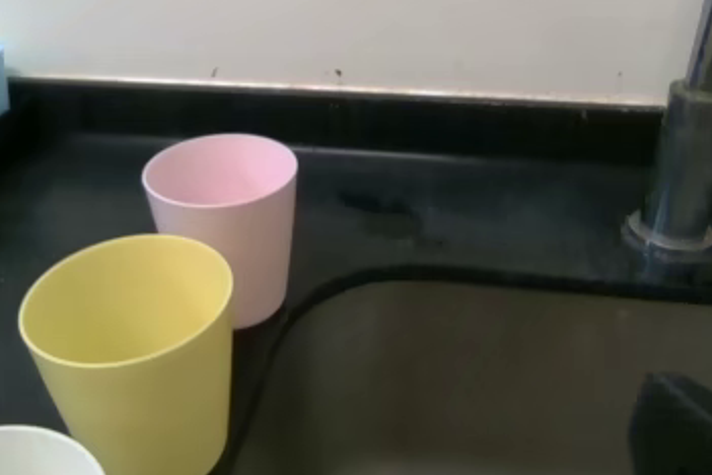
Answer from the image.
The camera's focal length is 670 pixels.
Q1. Relative to my fingertips, how far to the side is the yellow cup at (x=124, y=323) (inches)?
A1. 3.2 in to the left or so.

Q2. Camera-to-tap range (inches)?
A2. Roughly 14.5 in from the viewpoint.

Q3. Estimate the straight-line distance from the gripper tips to the pink cup at (x=220, y=179). Answer in inches.
A3. 10.8 in, roughly.

Q4. Please say if the tap is on the left or right of the tool.
A4. Right, I think.

